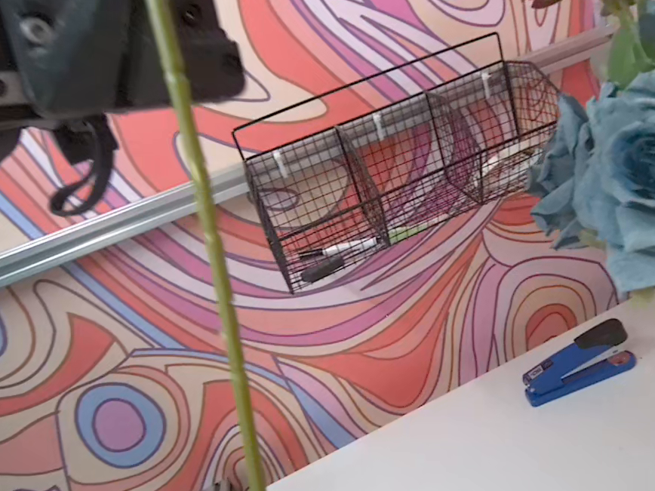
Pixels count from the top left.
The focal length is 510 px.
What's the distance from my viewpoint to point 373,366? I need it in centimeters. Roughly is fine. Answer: 75
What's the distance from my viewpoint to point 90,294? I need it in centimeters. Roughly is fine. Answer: 68
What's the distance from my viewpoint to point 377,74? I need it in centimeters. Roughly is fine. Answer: 63
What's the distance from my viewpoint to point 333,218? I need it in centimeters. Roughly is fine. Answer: 68
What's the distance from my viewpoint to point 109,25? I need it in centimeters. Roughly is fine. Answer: 16
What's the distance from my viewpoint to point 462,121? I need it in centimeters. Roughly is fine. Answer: 66
